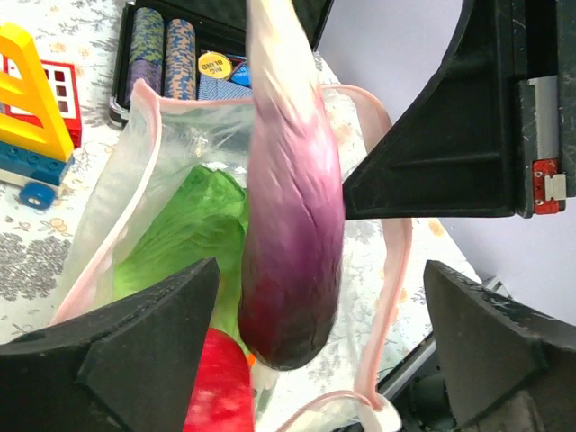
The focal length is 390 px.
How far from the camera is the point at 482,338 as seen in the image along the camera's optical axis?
91 millimetres

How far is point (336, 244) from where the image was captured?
0.488 ft

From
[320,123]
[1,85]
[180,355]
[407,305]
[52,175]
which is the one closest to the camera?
[180,355]

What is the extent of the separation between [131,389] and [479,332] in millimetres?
83

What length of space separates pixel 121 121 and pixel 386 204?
1.307ft

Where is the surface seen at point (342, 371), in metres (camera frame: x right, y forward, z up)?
(0.066, 0.455, -0.186)

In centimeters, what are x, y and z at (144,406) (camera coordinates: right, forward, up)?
(-3.4, 9.5, -4.5)

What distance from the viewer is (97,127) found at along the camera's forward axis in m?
0.48

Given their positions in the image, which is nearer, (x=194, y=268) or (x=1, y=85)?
(x=194, y=268)

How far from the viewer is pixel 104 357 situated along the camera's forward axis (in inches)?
3.08

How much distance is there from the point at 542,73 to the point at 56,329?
6.69 inches

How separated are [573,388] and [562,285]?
2.283 ft

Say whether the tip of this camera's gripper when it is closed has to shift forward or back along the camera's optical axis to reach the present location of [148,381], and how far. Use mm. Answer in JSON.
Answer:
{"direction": "back", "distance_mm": 53}

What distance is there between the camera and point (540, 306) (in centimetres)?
64.4

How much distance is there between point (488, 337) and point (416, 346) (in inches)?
18.92

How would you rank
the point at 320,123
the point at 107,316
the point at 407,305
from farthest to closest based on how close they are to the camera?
the point at 407,305, the point at 320,123, the point at 107,316

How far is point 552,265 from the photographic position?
60.9 centimetres

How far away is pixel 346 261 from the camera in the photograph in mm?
544

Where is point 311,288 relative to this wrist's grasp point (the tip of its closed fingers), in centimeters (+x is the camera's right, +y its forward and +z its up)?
(-0.3, 0.1, -0.8)

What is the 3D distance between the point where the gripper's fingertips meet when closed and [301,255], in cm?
0.9

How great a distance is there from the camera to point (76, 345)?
0.07 meters

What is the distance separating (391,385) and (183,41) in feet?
1.76

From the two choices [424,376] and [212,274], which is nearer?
[212,274]

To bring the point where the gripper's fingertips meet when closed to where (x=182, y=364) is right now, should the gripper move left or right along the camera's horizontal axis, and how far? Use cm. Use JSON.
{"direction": "left", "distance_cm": 4.4}

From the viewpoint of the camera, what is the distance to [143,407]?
9.4 centimetres

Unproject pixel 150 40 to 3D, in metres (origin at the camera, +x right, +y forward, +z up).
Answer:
(-0.179, 0.527, 0.230)
